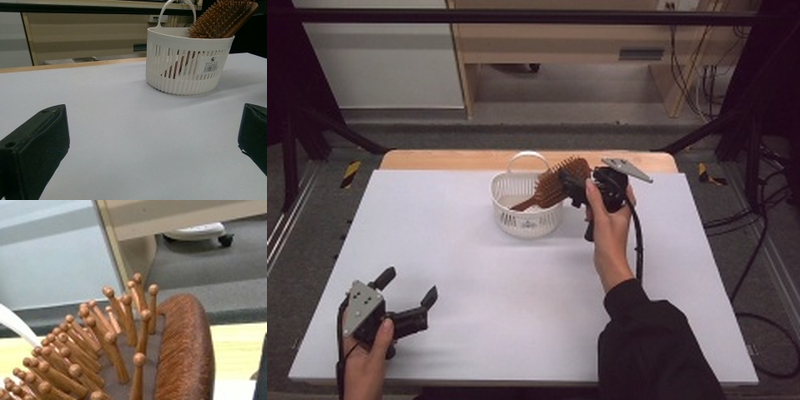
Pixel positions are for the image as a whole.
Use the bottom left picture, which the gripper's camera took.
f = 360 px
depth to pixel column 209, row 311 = 142.3 centimeters
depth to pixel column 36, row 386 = 8.2 centimeters
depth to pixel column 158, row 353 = 9.8 centimeters
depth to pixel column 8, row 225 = 141.6 centimeters
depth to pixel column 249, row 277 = 154.5 centimeters
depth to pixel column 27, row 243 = 144.7 centimeters
